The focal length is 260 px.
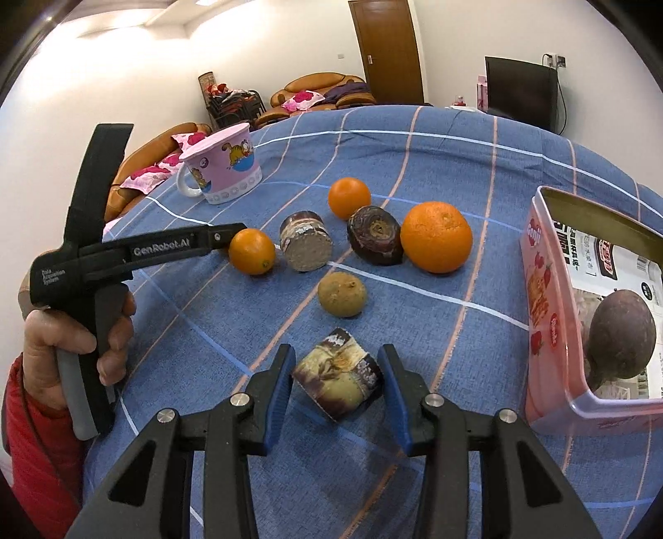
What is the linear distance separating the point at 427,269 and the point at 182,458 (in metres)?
0.154

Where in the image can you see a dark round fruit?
(622, 334)

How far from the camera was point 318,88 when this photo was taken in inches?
110.82

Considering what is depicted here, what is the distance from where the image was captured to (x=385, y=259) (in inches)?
6.39

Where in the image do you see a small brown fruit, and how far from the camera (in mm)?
(342, 293), 135 mm

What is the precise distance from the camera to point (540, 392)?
8.1cm

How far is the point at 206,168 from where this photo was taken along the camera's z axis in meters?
0.255

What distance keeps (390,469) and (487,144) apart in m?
0.271

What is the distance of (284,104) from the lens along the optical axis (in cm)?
272.0

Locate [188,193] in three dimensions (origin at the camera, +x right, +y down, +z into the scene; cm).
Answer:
(-21.5, -13.6, 31.3)

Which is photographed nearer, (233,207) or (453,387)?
(453,387)

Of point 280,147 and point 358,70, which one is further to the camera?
point 358,70

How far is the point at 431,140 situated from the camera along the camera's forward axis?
21.7 cm

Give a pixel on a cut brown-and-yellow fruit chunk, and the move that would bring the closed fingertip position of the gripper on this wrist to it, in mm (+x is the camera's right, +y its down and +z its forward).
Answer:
(338, 384), offset (0, 1, -36)

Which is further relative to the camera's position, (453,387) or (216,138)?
(216,138)

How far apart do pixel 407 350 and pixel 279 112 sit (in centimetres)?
347.8

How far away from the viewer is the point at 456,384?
10.7 cm

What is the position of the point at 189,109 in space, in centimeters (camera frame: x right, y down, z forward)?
(-227.8, -276.2, 278.4)

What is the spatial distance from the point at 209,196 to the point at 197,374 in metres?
0.244

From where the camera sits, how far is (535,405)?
0.081 meters

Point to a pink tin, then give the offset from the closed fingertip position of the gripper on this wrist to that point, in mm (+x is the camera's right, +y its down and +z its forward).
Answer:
(543,290), offset (112, -34, -26)
